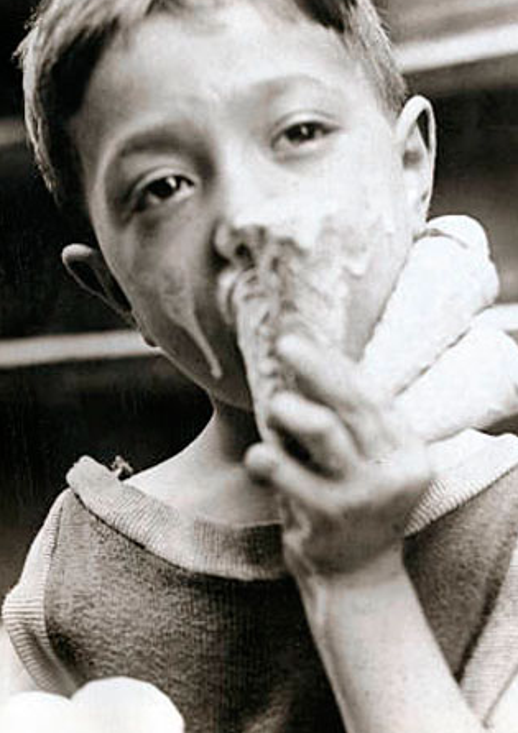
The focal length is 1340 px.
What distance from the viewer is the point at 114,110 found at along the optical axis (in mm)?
549

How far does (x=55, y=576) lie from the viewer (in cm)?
63

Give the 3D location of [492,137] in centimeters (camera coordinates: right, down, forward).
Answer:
(10, -10, 59)

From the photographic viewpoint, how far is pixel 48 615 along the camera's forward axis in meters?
0.63

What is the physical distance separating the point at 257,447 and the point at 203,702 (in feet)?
0.46

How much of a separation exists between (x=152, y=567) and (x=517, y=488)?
168mm

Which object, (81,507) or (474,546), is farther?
(81,507)

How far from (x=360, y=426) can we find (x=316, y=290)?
2.6 inches

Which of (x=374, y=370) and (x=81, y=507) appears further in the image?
(x=81, y=507)

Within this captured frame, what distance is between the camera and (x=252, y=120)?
20.7 inches

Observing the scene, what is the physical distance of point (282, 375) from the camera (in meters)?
0.49

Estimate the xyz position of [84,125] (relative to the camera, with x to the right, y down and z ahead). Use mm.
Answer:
(-73, -101, 569)

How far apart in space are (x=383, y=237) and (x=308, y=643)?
17 cm

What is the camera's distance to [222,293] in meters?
0.53

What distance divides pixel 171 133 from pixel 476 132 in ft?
0.47

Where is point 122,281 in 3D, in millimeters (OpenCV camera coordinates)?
(-59, -36, 582)

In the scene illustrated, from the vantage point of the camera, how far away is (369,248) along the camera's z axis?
530 mm

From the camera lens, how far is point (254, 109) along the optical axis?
524 millimetres

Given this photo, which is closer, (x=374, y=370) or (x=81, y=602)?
(x=374, y=370)

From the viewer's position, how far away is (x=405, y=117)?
22.5 inches

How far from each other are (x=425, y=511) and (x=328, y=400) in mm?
83
